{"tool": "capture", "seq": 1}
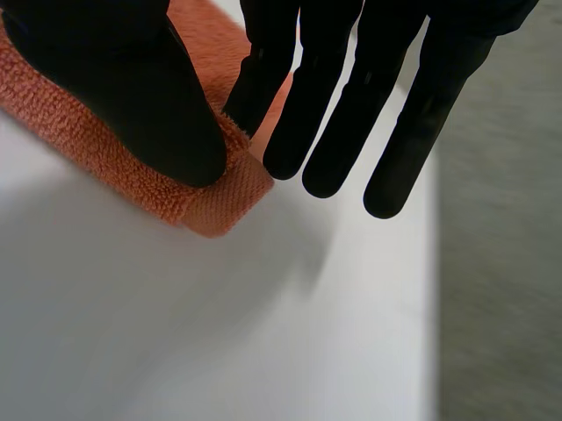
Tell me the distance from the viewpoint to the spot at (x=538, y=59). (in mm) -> 505 millimeters
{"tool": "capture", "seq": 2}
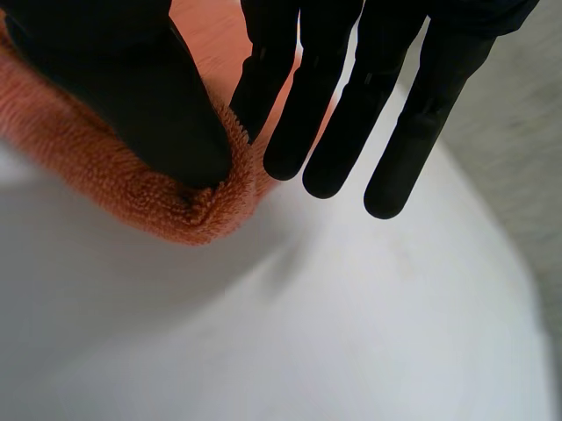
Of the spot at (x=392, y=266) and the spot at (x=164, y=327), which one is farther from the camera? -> the spot at (x=392, y=266)
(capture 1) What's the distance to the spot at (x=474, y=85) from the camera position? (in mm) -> 551 millimeters
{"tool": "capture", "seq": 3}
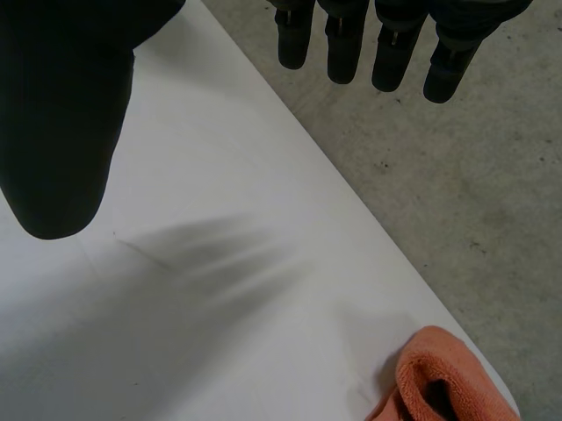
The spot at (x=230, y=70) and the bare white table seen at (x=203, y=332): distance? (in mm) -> 505 millimeters
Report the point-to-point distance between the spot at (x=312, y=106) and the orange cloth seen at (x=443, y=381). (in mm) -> 559 millimeters
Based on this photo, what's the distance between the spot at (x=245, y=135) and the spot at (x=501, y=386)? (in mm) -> 573 millimeters
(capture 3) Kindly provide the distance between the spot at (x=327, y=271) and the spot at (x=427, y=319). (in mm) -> 227 millimeters
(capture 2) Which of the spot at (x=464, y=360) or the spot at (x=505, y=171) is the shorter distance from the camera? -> the spot at (x=464, y=360)
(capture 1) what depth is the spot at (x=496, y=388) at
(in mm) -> 815 millimeters
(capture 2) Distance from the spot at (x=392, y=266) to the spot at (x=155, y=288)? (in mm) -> 184 millimeters
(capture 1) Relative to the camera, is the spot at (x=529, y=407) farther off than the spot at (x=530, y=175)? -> yes
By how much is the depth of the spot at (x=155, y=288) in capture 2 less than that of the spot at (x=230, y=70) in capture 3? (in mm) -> 473 millimeters
